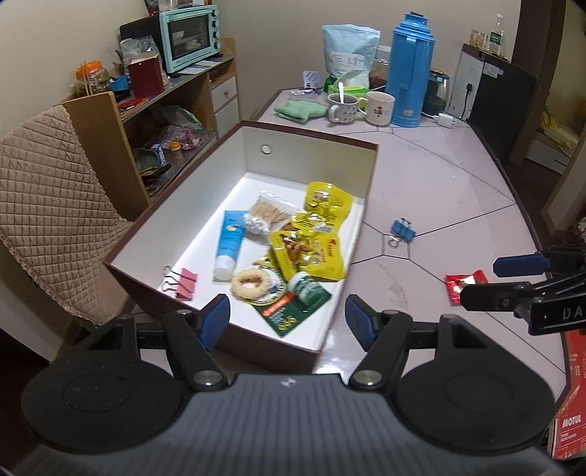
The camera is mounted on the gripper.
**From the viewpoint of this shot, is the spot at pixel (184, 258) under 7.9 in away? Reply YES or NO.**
NO

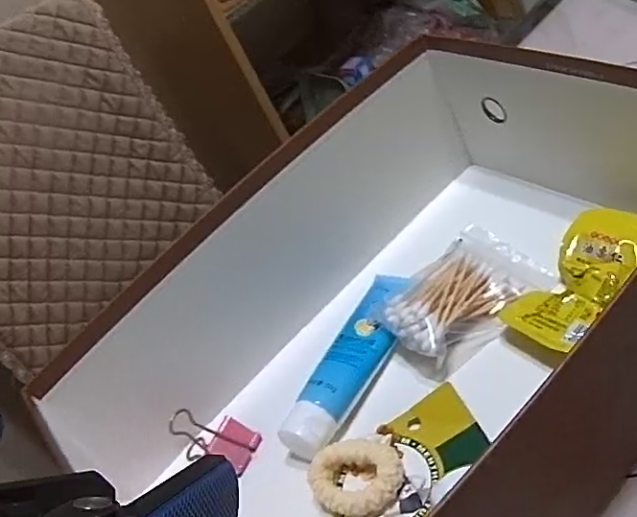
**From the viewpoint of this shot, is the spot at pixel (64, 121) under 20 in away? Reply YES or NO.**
NO

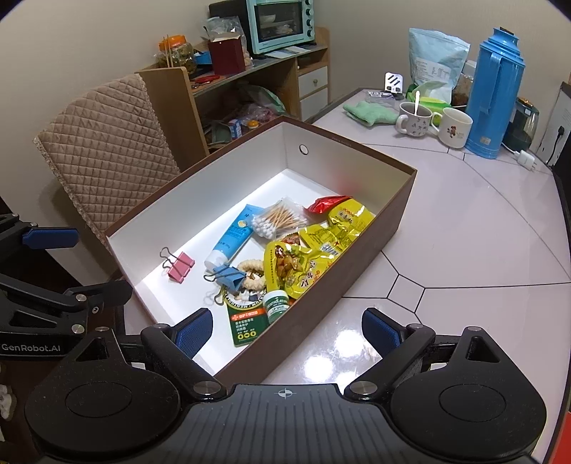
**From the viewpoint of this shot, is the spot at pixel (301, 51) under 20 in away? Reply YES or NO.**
NO

